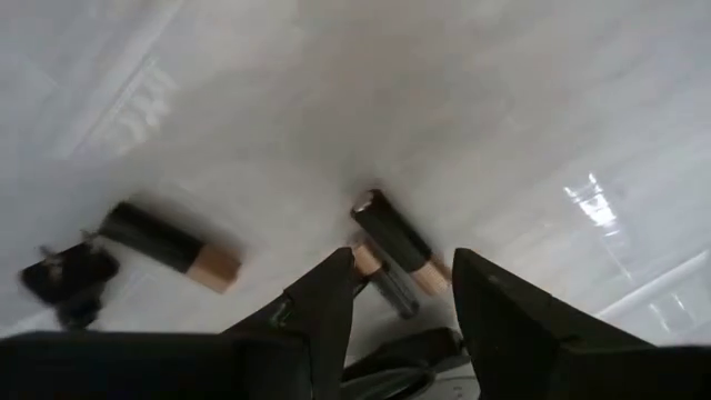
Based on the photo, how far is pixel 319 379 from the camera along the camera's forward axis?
0.066 m

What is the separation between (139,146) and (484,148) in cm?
12.8

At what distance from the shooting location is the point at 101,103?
122 millimetres

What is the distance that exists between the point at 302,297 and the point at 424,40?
9.1 cm

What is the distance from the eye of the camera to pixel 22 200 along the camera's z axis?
14.0 centimetres

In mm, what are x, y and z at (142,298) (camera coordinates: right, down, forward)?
(-100, 44, 165)

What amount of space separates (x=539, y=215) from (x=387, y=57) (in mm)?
91

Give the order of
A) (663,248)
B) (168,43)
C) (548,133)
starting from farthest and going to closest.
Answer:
(663,248) > (548,133) > (168,43)

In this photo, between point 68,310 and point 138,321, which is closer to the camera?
point 68,310

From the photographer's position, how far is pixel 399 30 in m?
0.116

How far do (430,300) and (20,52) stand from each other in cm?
17.7

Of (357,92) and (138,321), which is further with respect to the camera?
(138,321)

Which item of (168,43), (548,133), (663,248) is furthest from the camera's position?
(663,248)

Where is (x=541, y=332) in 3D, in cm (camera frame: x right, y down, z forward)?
(3.0, 2.1, 5.9)

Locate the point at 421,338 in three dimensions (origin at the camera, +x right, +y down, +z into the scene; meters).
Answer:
(0.029, 0.061, 0.163)

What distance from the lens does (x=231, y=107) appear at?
125mm

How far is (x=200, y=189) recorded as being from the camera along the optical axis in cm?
13.9

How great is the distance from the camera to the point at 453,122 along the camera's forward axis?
0.429 ft

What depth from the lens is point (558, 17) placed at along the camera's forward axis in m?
0.115

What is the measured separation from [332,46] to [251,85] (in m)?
0.030

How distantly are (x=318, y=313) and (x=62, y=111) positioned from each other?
0.401ft

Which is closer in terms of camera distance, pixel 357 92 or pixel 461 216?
pixel 357 92

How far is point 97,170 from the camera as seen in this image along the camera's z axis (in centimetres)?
13.4
